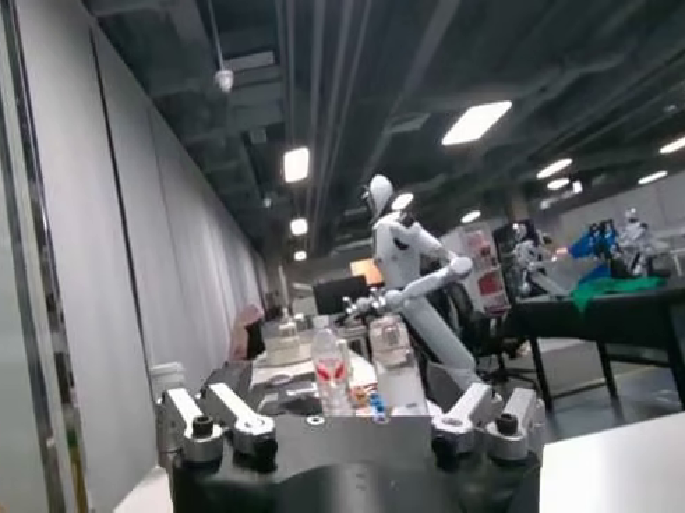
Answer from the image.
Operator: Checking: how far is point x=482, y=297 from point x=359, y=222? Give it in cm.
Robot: 264.7 centimeters
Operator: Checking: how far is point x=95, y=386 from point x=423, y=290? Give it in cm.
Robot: 163.9 centimeters
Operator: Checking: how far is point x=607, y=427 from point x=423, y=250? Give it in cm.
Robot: 159.5 centimeters
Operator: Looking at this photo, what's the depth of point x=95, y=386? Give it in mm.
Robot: 2151 millimeters
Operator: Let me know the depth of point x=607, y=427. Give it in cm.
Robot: 270.1 centimeters
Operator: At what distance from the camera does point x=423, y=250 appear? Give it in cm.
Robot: 220.1 centimeters
